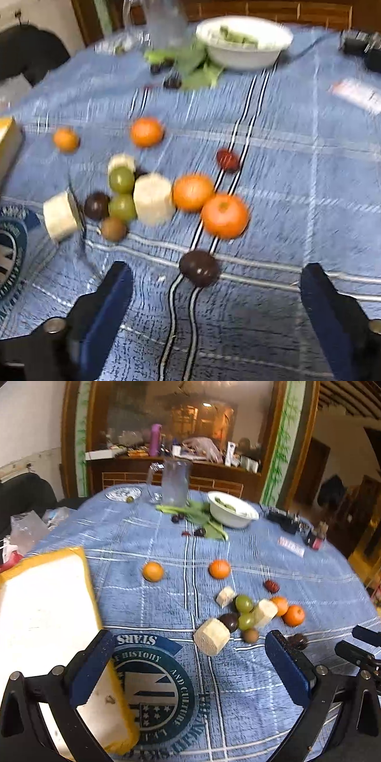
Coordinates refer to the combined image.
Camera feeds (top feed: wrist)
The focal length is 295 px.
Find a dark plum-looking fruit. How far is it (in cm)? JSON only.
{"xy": [199, 268], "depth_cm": 19.7}
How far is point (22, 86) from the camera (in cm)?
77.6
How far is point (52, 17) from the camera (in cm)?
133.0
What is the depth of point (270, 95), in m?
0.372
